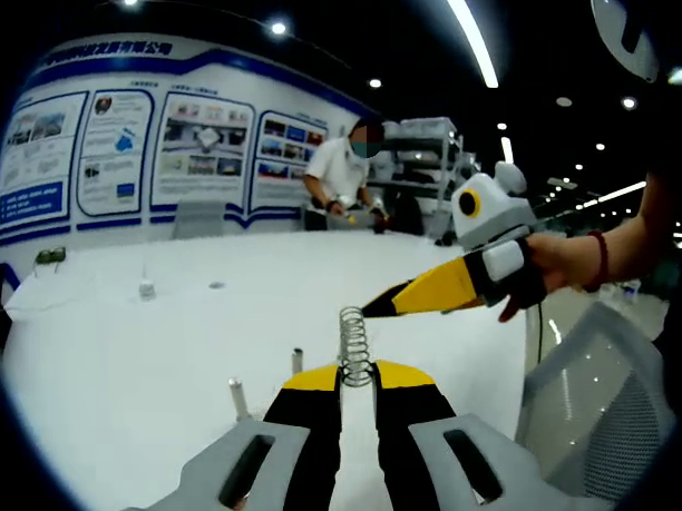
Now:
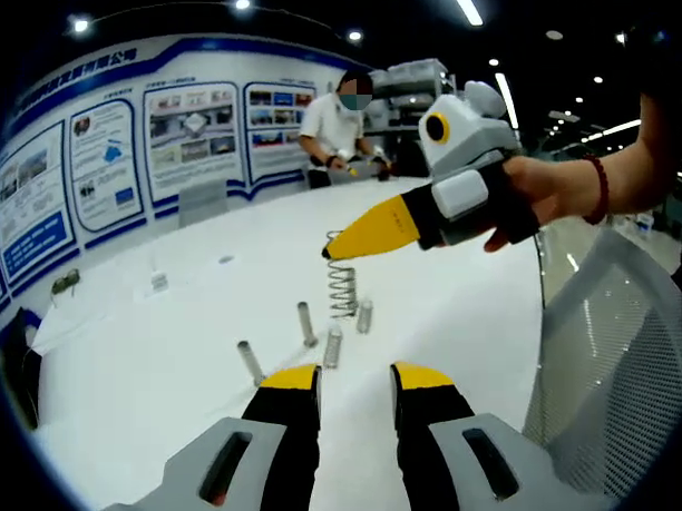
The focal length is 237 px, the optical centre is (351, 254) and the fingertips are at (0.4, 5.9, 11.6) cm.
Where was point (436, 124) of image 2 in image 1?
[468, 199]
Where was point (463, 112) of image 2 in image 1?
[495, 192]
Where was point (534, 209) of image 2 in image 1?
[545, 279]
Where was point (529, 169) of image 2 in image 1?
[547, 245]
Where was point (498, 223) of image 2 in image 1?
[513, 290]
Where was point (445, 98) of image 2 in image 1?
[479, 177]
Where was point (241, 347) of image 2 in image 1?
[233, 388]
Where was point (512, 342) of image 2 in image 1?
[492, 404]
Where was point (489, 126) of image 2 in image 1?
[516, 205]
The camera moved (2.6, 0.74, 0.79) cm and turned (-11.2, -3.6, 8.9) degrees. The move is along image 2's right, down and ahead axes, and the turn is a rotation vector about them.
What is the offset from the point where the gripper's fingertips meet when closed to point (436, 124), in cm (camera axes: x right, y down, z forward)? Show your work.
In image 1: (468, 199)
Lens distortion: too large to triangulate
Depth ≈ 16.4 cm
Right of the camera ≈ 7.0 cm
Down from the camera ≈ -10.7 cm
From the fingertips = (right, down, depth) - fingertips = (7.0, -10.7, 16.4) - (0.4, 5.9, 11.6) = (6.6, -16.6, 4.8) cm
Would closing now pinch that exact spot? no
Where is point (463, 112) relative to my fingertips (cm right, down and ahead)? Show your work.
In image 1: (495, 192)
Lens distortion: too large to triangulate
Depth ≈ 13.9 cm
Right of the camera ≈ 8.3 cm
Down from the camera ≈ -10.5 cm
From the fingertips = (right, down, depth) - fingertips = (8.3, -10.5, 13.9) - (0.4, 5.9, 11.6) = (7.9, -16.4, 2.3) cm
Would closing now pinch that exact spot? no
